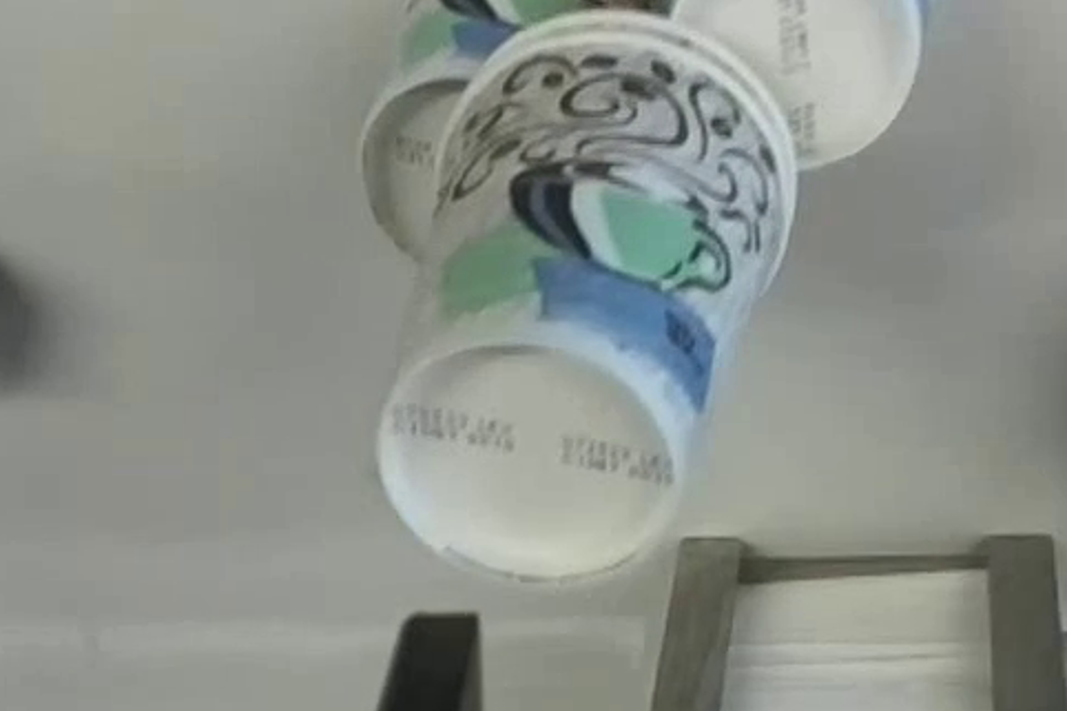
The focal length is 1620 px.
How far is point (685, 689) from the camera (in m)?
0.574
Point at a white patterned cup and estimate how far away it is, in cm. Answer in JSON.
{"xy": [603, 249], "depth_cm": 32.3}
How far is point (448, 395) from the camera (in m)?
0.326
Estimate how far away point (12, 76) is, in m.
0.548
